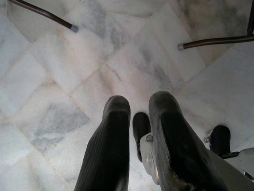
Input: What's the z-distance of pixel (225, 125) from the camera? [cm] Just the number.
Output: 65.4
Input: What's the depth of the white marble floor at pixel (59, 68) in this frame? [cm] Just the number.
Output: 68.4
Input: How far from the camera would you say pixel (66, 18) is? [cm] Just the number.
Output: 69.5
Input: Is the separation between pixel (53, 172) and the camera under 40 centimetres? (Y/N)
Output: N
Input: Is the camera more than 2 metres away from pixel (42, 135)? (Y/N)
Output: N
